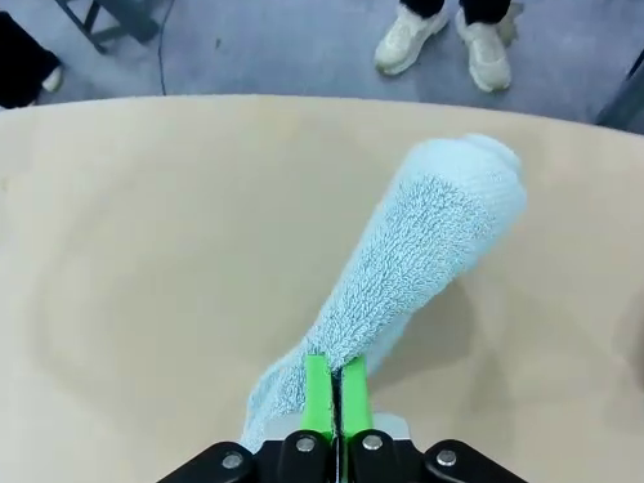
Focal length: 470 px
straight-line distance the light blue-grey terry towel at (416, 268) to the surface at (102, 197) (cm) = 37.2
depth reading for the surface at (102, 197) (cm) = 42.6
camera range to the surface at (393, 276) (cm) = 15.3
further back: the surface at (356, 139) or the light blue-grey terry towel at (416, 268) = surface at (356, 139)
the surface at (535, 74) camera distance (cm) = 124.7
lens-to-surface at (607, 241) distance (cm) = 30.1
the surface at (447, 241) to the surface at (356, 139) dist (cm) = 22.9
